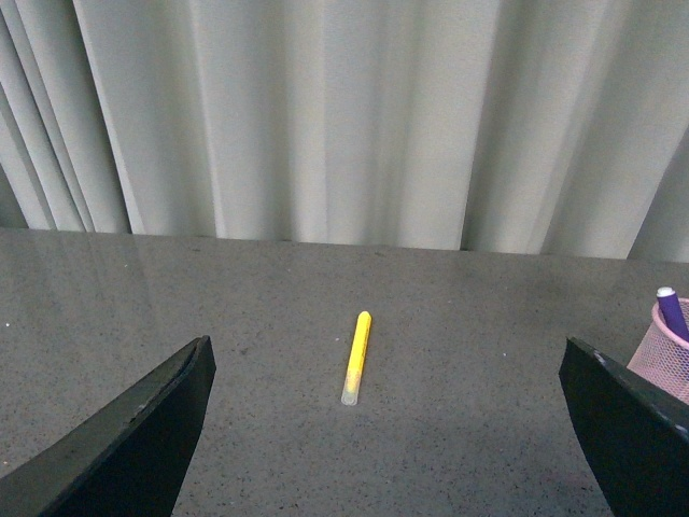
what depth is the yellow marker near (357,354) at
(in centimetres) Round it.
Approximately 46 centimetres.
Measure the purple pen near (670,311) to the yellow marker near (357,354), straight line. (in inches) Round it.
Approximately 12 inches.
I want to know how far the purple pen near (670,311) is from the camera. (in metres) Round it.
Approximately 0.40 metres.
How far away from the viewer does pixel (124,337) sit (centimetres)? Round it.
Approximately 48 centimetres.
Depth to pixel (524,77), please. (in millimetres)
Approximately 554 millimetres.
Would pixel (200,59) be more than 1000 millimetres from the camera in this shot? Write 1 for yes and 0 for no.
0
